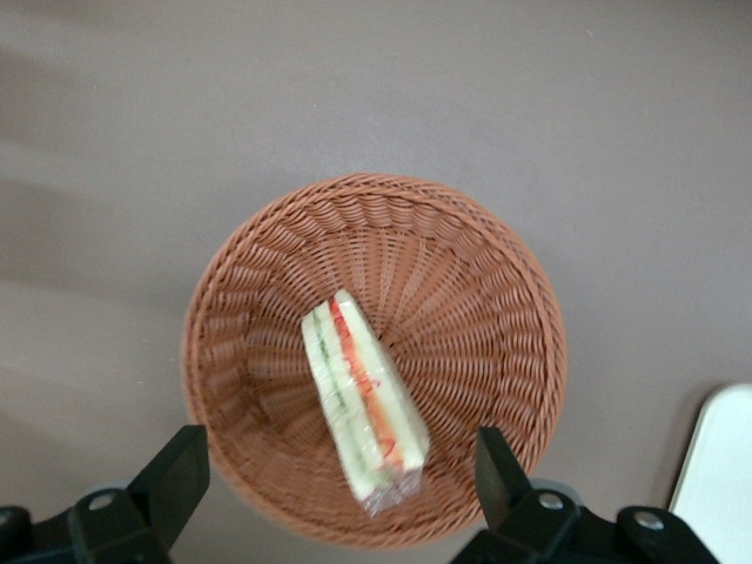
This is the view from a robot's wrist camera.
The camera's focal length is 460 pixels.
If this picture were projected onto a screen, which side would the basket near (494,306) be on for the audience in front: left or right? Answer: Right.
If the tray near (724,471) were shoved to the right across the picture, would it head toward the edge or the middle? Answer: The edge.
